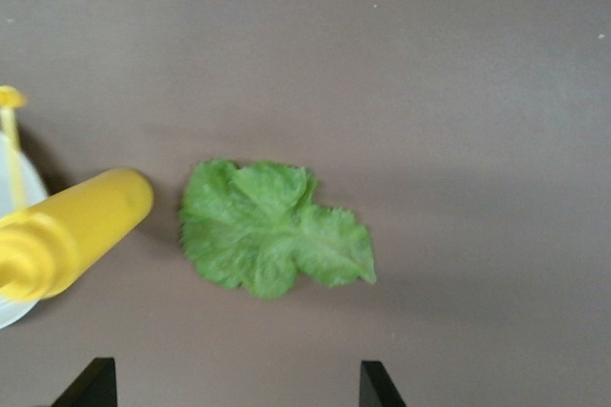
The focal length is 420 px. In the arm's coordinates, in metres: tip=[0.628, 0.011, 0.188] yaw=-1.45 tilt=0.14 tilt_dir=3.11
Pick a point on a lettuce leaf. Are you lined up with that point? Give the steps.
Lettuce leaf: at (255, 232)
Where the gripper would land: (257, 237)
Offset right in the image ≈ -0.001 m
Offset up in the image ≈ 0.005 m
Image right, in the arm's axes = (cos(yaw), sin(yaw)) = (cos(-1.45), sin(-1.45)) = (0.121, -0.993)
Image up, in the arm's axes = (-sin(yaw), cos(yaw)) = (0.993, 0.121)
Move = offset right * image right + offset up * image up = -0.001 * (0.121, -0.993) + 0.005 * (0.993, 0.121) = (0.005, 0.002) m
Target = tip + move = (0.628, 0.011) + (0.005, 0.002) = (0.633, 0.013) m
Length of the move = sqrt(0.005^2 + 0.002^2) = 0.005 m
Lined up (within 0.02 m)? 0.005 < 0.02, so yes
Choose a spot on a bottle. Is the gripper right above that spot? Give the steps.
Bottle: at (40, 248)
Where the gripper would land: (257, 237)
Offset right in the image ≈ -0.097 m
Offset up in the image ≈ 0.037 m (as if seen from straight overhead; perspective puts the point's pixel below the landing spot)
Image right, in the arm's axes = (cos(yaw), sin(yaw)) = (cos(-1.45), sin(-1.45)) = (0.121, -0.993)
Image up, in the arm's axes = (-sin(yaw), cos(yaw)) = (0.993, 0.121)
Move = offset right * image right + offset up * image up = -0.097 * (0.121, -0.993) + 0.037 * (0.993, 0.121) = (0.025, 0.101) m
Target = tip + move = (0.628, 0.011) + (0.025, 0.101) = (0.653, 0.112) m
Length of the move = sqrt(0.025^2 + 0.101^2) = 0.104 m
Lined up (within 0.02 m)? 0.104 >= 0.02, so no
